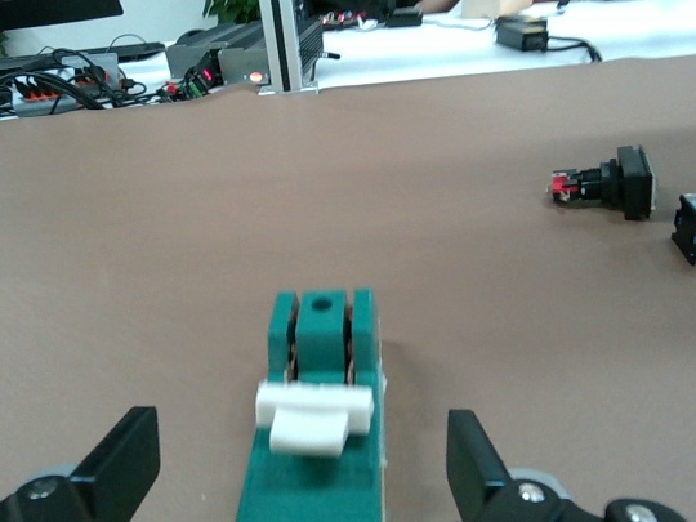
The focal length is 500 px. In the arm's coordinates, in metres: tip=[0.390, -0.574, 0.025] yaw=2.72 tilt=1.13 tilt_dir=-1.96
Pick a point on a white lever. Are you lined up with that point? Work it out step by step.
White lever: at (315, 414)
Spot straight below the gripper: (302, 438)
Gap right in the image ≈ 0.005 m
Gap up in the image ≈ 0.004 m
Image right, in the arm's axes = (cos(yaw), sin(yaw)) = (cos(2.72), sin(2.72)) = (-0.912, 0.409)
Image up, in the arm's axes = (-sin(yaw), cos(yaw)) = (-0.409, -0.912)
Move = gap right * image right + gap up * image up = 0.005 * (-0.912, 0.409) + 0.004 * (-0.409, -0.912) = (-0.006, -0.002) m
Target = tip + move = (0.390, -0.574) + (-0.006, -0.002) = (0.384, -0.576) m
Length of the move = sqrt((-0.006)^2 + (-0.002)^2) = 0.006 m
Lined up (within 0.02 m)? 0.006 < 0.02, so yes
